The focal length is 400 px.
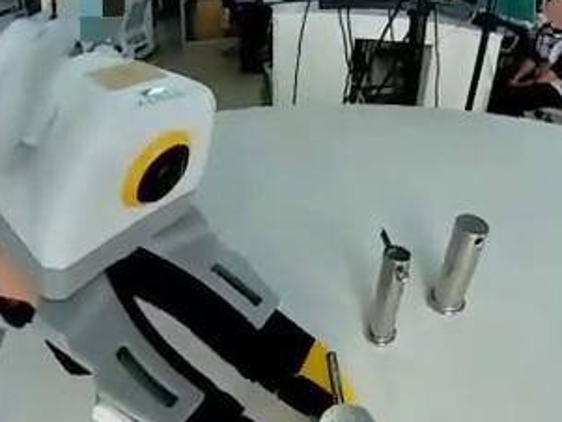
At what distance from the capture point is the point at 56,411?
7.04 inches

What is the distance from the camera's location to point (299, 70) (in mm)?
1969

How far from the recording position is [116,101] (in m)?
0.089

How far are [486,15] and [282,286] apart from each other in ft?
5.678

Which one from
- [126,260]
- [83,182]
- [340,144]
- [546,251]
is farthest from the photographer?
[340,144]

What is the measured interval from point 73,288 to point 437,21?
2.105 metres

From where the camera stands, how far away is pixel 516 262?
0.864 ft

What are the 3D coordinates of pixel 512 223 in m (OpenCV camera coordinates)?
(0.201, 0.003, 0.305)

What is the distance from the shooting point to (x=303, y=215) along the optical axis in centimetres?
31.6

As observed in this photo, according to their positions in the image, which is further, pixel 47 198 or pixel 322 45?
pixel 322 45

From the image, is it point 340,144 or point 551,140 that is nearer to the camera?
point 340,144

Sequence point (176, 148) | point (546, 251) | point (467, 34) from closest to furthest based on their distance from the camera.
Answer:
point (176, 148) → point (546, 251) → point (467, 34)

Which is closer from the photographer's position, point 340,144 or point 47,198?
point 47,198

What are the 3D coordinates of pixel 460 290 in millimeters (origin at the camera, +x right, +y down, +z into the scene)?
(107, 45, 215)

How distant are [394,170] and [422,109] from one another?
0.698ft

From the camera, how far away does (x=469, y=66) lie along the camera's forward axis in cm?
177.5

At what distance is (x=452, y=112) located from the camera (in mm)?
531

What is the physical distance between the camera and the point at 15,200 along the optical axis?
9.7 cm

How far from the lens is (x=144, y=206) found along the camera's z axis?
12.3 centimetres

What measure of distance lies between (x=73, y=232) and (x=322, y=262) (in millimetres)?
194

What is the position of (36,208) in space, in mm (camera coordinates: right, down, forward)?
(-67, -5, 94)

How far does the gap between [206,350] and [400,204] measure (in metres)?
0.204

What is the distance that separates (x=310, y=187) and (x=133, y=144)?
263 millimetres
